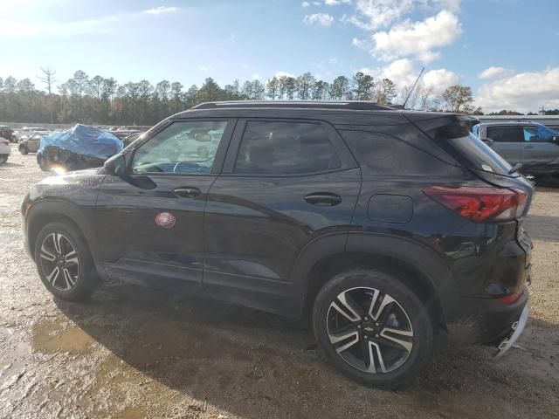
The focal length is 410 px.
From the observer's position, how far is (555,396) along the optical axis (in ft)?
8.88

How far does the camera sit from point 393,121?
2.73 m

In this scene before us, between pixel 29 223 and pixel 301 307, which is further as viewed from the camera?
pixel 29 223

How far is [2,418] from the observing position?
245 cm

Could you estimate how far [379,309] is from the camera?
2.68 meters

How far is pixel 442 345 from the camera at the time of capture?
2.69 metres

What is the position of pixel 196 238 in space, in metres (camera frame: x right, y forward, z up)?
(-0.64, 3.17, -0.22)

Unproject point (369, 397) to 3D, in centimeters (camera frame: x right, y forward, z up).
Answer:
(58, 268, -122)

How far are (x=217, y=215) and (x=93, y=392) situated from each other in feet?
4.69

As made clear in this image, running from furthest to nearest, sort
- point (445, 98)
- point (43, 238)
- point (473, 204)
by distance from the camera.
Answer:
point (445, 98) → point (43, 238) → point (473, 204)

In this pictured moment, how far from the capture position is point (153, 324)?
11.9ft

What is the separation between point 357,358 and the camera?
2.83m

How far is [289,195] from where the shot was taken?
2848 millimetres

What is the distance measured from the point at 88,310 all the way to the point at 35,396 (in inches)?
49.7

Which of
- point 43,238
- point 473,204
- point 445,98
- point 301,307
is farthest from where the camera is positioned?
point 445,98

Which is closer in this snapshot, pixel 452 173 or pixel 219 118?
pixel 452 173

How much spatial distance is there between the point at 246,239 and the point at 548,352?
2.53m

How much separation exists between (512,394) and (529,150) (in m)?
12.4

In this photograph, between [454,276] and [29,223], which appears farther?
[29,223]

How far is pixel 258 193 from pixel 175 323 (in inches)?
59.7

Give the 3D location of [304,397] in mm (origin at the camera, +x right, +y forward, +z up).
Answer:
(161, 2668, -1215)

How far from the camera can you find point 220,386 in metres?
2.77

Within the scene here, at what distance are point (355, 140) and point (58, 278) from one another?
3081mm
